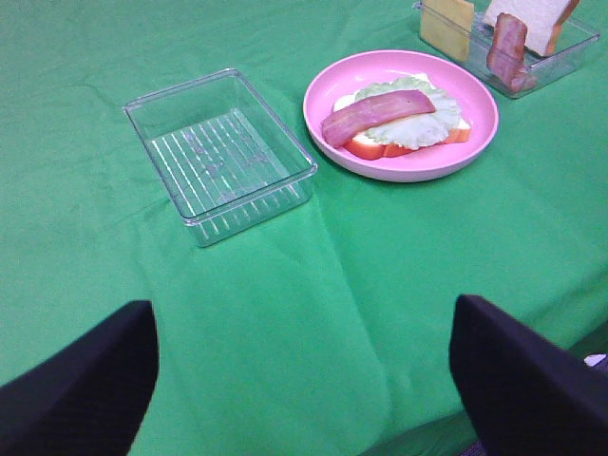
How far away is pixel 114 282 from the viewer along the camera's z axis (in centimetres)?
41.5

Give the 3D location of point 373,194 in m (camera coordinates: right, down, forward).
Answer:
(0.073, -0.014, 0.477)

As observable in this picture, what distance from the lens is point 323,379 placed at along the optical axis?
0.356 meters

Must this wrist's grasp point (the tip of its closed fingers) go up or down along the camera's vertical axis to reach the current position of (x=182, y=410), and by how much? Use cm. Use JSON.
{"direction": "down", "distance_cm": 11.6}

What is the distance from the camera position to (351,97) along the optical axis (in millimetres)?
544

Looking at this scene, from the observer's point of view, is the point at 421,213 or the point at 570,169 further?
the point at 570,169

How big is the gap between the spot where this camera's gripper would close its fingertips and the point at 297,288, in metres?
0.290

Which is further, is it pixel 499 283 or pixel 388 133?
pixel 388 133

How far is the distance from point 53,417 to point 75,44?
714 mm

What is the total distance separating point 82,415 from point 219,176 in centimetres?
42.3

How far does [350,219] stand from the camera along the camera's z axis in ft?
1.495

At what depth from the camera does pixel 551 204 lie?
464 mm

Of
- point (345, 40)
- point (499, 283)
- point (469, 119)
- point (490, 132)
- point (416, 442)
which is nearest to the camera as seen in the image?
point (416, 442)

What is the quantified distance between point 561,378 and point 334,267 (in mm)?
342

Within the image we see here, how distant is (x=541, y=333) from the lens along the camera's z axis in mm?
389

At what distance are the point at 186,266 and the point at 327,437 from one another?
188mm

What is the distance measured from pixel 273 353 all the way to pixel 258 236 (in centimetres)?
11.7

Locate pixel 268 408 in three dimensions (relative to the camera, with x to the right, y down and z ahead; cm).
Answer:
(-2.4, 14.6, 34.4)

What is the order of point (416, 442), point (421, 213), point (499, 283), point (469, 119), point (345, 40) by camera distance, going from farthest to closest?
point (345, 40)
point (469, 119)
point (421, 213)
point (499, 283)
point (416, 442)

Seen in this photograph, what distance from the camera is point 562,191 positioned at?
18.69 inches

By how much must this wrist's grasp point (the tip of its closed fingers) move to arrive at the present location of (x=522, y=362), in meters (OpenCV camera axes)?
(0.041, -0.003, -0.033)

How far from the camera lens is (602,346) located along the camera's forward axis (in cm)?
43.2

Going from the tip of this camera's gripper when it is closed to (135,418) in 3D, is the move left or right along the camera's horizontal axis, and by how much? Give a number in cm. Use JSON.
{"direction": "left", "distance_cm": 3.7}

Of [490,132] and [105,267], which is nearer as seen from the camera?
[105,267]

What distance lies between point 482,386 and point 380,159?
1.356 feet

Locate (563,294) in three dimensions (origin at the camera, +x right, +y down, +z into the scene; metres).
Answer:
(0.224, 0.075, 0.404)

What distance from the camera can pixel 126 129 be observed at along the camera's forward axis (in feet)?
1.802
